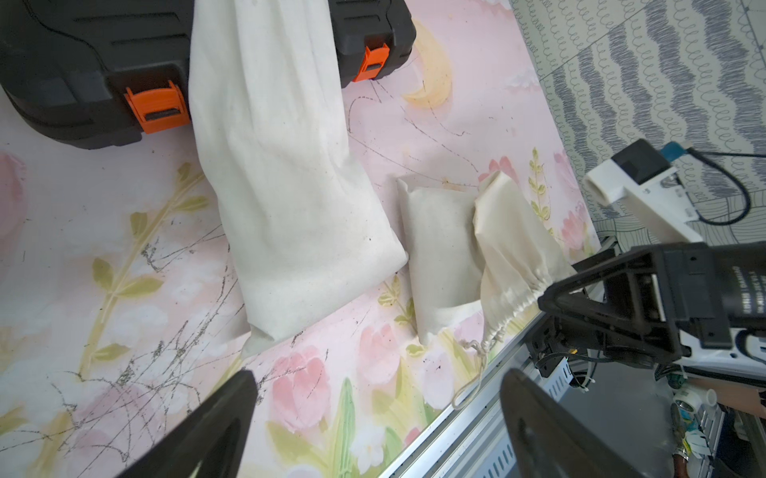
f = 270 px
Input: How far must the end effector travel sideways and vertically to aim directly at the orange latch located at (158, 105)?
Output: 7 inches to the left and 3 inches up, roughly.
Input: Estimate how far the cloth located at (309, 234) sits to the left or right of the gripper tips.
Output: I'd say 2 inches to the left.
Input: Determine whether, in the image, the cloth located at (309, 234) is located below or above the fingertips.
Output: The cloth located at (309, 234) appears above the fingertips in the image.
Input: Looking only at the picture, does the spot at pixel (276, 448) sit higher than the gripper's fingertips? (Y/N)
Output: N.
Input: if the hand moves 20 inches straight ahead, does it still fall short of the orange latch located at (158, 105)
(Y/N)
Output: N
